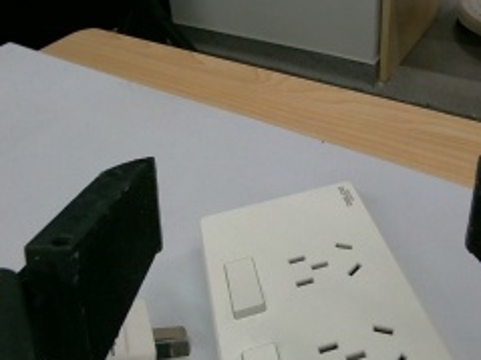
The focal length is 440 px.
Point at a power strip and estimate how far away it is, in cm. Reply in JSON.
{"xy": [327, 330], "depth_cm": 17.6}
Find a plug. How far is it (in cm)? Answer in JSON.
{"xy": [145, 344], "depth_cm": 16.9}
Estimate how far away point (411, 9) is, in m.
1.552
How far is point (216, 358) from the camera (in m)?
0.196
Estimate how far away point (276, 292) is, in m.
0.191
